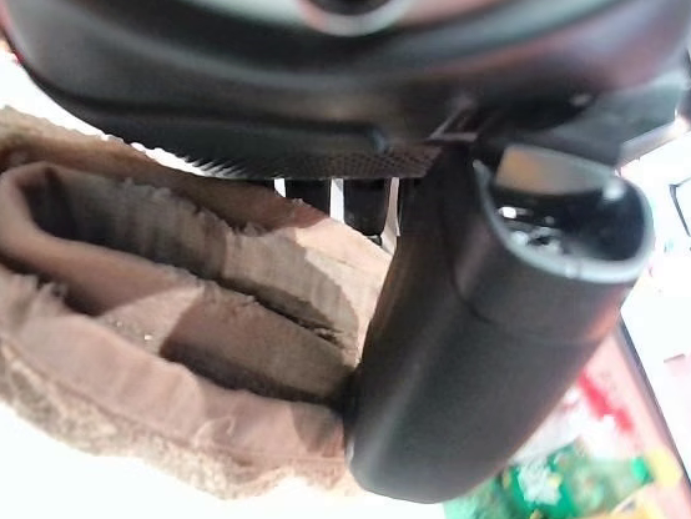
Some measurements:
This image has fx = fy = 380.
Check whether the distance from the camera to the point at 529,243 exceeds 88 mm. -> no
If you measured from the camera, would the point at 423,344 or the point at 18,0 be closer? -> the point at 18,0
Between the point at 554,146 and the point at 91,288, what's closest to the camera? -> the point at 554,146
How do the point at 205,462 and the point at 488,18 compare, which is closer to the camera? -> the point at 488,18
